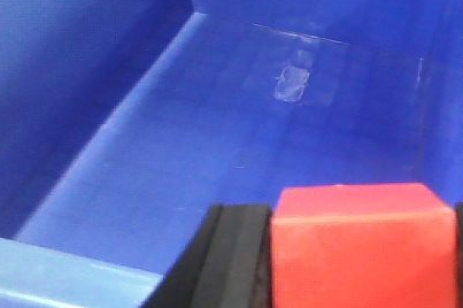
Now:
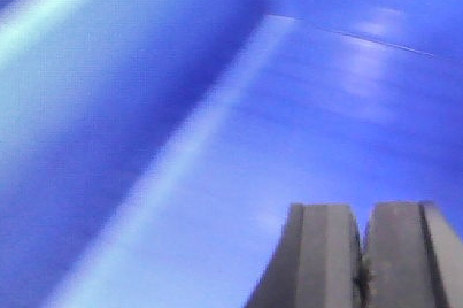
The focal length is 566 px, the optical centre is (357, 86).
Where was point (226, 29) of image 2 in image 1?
[139, 21]
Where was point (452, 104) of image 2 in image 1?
[356, 81]
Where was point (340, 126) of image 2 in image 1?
[253, 105]
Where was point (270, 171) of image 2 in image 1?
[186, 146]
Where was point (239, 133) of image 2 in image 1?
[155, 114]
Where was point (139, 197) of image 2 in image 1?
[56, 173]
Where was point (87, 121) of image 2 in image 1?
[2, 98]
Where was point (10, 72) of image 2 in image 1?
out of view
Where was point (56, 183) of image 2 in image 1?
out of view
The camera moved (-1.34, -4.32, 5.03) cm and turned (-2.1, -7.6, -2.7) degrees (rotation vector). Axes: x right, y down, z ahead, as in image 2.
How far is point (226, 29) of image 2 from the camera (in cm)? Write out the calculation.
In image 1: (139, 21)
Lens distortion: small
Corrected for the turn = (139, 21) rotated by (2.1, 7.6, 2.7) degrees = (224, -5)
Disparity in y = -5 - 29 = -34 px
Pixels from centre = -5 - 86 = -91 px
Depth = (focal length × move down - pixels from centre × move ahead) / disparity = (566 × (-4.32) - (-91) × 5.03) / (-34) = (-2445.12 - (-457.73)) / (-34) = -1987.39 / (-34) = 58.5 cm
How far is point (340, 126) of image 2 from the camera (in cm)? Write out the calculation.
In image 1: (253, 105)
Lens distortion: small
Corrected for the turn = (253, 105) rotated by (2.1, 7.6, 2.7) degrees = (329, 81)
Disparity in y = 81 - 126 = -45 px
Pixels from centre = 81 - 86 = -5 px
Depth = (focal length × move down - pixels from centre × move ahead) / disparity = (566 × (-4.32) - (-5) × 5.03) / (-45) = (-2445.12 - (-25.15)) / (-45) = -2419.97 / (-45) = 53.8 cm
